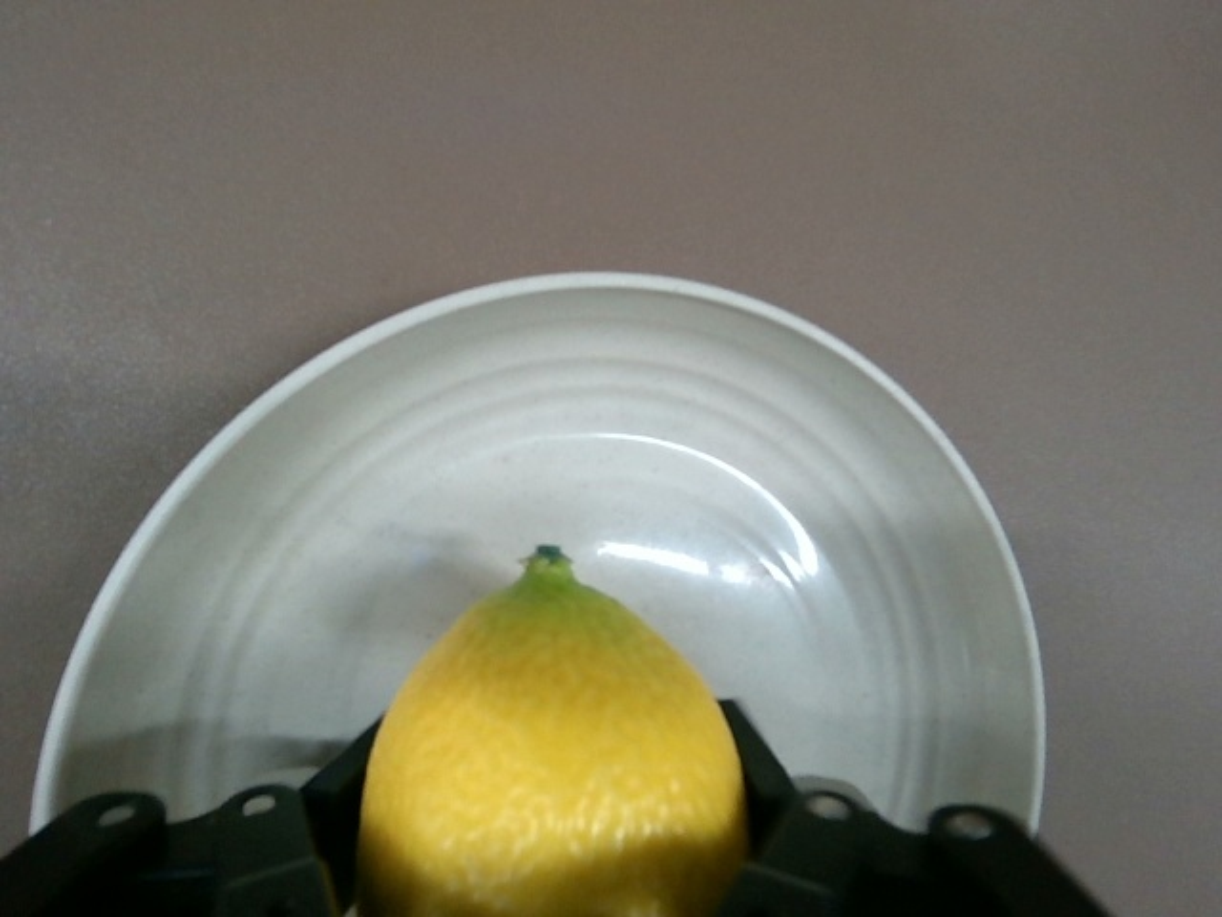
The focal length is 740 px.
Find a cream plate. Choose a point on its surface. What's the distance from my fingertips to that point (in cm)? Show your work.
Where the fingertips would meet: pixel (570, 746), depth ≈ 16.4 cm
Cream plate: pixel (732, 476), depth ≈ 16.0 cm
Ahead = object depth - fingertip depth = 16.0 - 16.4 = -0.4 cm
Right of the fingertips ≈ 3.5 cm
Down from the fingertips ≈ -6.0 cm
Distance = sqrt(ahead^2 + right^2 + down^2) = sqrt((-0.4)^2 + 3.5^2 + (-6.0)^2) = 7.0 cm
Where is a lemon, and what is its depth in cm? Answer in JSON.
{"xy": [558, 772], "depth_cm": 9.6}
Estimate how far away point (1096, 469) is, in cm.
20.8
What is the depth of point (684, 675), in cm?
11.7
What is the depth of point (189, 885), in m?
0.10
